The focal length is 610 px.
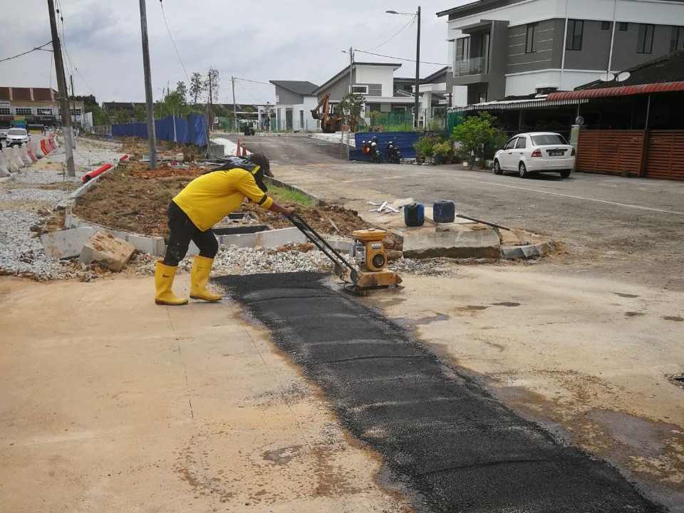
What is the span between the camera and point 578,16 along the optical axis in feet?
112

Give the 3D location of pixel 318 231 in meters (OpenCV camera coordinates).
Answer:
(-0.38, -0.41, 10.07)

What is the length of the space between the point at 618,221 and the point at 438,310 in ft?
22.3

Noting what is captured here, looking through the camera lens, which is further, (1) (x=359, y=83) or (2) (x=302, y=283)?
(1) (x=359, y=83)

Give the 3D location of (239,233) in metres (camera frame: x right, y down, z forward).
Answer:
(-1.68, -0.38, 9.93)

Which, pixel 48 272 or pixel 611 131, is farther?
pixel 611 131

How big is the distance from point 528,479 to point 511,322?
2.96m

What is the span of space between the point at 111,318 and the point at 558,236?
7.55 m

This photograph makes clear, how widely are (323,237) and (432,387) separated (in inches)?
216

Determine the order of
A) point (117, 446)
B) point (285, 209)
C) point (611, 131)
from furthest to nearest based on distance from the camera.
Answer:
point (611, 131)
point (285, 209)
point (117, 446)

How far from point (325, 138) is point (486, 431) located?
134 feet

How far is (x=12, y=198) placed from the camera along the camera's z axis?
14.5m

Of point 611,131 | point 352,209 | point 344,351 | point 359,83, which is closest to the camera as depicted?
point 344,351

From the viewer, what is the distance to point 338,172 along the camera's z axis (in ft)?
78.8

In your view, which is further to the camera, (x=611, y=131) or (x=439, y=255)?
(x=611, y=131)

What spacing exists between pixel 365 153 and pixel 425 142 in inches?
130

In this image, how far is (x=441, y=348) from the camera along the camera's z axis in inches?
211

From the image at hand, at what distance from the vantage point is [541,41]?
34.8 meters

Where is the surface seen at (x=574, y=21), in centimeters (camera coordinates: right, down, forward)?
(1311, -1327, 3431)

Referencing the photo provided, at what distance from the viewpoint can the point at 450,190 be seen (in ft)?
55.7

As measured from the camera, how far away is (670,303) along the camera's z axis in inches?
266

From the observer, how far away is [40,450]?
11.9 ft

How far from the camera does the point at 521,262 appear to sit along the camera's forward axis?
9.16m
